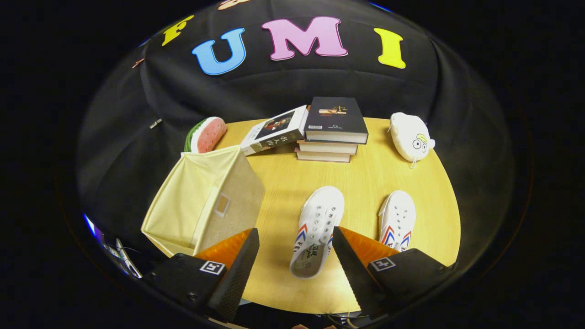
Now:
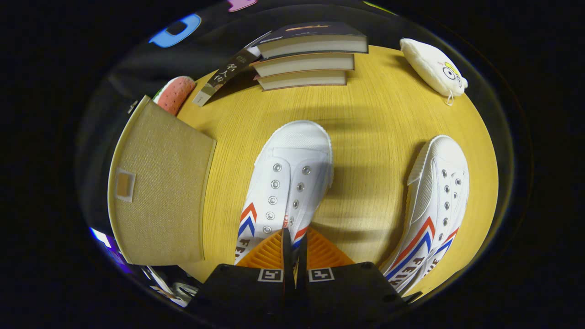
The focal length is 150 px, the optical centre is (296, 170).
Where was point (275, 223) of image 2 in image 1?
[317, 232]
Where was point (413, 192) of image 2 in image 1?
[381, 217]
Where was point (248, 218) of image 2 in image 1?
[303, 231]
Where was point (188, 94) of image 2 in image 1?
[222, 137]
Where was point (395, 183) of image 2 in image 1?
[372, 216]
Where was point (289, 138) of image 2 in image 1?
[324, 194]
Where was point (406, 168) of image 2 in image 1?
[378, 208]
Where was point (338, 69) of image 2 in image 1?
[347, 153]
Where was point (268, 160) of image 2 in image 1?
[313, 203]
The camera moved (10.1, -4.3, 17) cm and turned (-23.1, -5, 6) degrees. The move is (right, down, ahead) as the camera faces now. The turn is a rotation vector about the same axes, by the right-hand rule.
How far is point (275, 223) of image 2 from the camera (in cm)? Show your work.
In image 1: (317, 232)
Lens distortion: too large to triangulate
Depth ~ 14.2 cm
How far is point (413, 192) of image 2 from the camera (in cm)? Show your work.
In image 1: (381, 217)
Lens distortion: too large to triangulate
Depth ~ 12.3 cm
